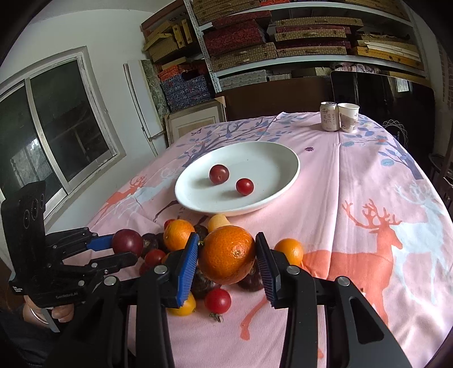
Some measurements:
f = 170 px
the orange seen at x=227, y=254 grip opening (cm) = 4
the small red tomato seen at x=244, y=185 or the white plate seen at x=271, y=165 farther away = white plate
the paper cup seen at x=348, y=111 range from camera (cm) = 38
